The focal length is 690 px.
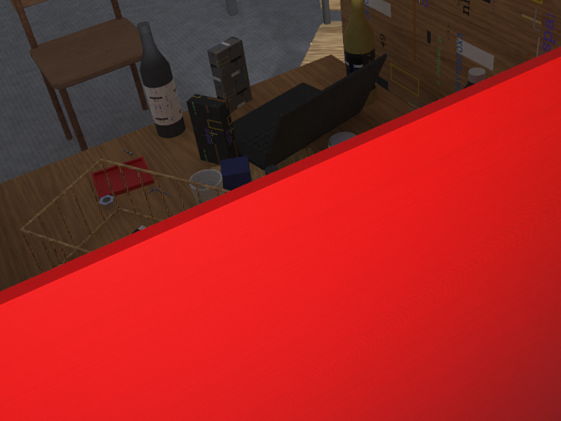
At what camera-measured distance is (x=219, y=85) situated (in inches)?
71.62

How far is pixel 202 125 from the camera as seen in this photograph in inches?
63.99

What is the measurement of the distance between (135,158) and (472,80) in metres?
0.88

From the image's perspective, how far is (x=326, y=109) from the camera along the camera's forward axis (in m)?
1.61

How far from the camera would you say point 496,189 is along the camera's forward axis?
101.8 centimetres

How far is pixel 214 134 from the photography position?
5.317 feet

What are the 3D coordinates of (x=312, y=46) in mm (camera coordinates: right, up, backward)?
(119, 609, -2572)

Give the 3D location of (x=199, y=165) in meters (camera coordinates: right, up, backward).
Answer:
(-0.197, 0.109, -1.693)

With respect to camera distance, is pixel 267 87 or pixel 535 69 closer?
pixel 535 69

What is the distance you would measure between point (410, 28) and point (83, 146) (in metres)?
1.56

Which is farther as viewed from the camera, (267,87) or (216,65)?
(267,87)

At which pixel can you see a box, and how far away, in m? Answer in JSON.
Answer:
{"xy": [212, 128], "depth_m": 1.612}

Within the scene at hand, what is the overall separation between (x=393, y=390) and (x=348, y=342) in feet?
0.64

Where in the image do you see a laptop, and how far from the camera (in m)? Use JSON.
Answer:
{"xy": [302, 116], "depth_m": 1.534}

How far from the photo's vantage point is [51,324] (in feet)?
2.45

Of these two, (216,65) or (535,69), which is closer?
(535,69)

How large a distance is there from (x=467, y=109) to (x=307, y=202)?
247 mm

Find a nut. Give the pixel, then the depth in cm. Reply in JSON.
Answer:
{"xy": [107, 202], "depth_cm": 159.7}

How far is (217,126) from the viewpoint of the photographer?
1.60 metres

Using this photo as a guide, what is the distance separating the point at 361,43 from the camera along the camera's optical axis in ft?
5.55
